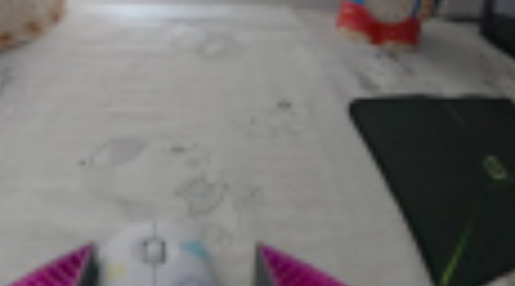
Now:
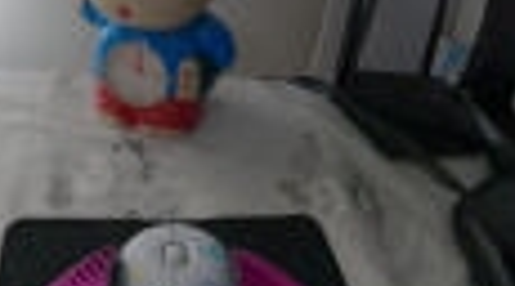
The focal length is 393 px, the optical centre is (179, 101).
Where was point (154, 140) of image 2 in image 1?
[399, 51]
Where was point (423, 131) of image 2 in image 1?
out of view
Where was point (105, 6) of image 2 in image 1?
out of view
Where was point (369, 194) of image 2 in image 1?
out of view
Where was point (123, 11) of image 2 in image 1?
out of view
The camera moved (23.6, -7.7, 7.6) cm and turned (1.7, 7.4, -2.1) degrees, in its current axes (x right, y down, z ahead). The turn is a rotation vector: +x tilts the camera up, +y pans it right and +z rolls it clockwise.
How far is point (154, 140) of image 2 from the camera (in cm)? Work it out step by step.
In image 1: (399, 51)
Lens distortion: too large to triangulate
Estimated depth ~ 38.1 cm
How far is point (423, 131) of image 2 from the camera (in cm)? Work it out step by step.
In image 1: out of view, so can't triangulate
Estimated depth ~ 40.1 cm
